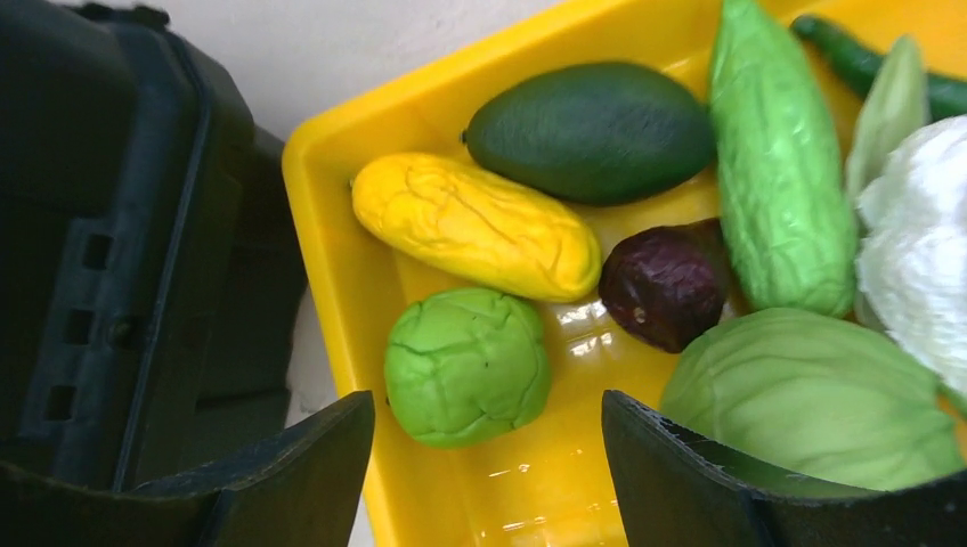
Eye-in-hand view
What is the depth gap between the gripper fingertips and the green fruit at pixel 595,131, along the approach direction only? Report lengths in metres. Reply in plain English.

In the gripper's forward direction, the gap from the tips to the green fruit at pixel 595,131 measures 0.092 m.

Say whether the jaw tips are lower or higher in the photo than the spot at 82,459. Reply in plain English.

In the photo, the jaw tips appear higher than the spot at 82,459.

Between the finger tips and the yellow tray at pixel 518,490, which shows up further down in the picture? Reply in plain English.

The yellow tray at pixel 518,490 is further down in the picture.

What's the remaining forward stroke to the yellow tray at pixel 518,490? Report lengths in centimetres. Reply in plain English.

The forward offset of the yellow tray at pixel 518,490 from the gripper's fingertips along the approach axis is 2.3 cm.

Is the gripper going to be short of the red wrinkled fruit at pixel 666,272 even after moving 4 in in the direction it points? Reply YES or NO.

NO.

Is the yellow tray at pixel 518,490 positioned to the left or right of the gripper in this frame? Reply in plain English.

In this image, the yellow tray at pixel 518,490 sits on the gripper's right.

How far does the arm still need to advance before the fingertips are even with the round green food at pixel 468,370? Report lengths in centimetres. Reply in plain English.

Along the gripper's pointing direction, the round green food at pixel 468,370 lies ahead of the fingertips by 2.9 cm.

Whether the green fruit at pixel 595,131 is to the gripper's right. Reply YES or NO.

YES.

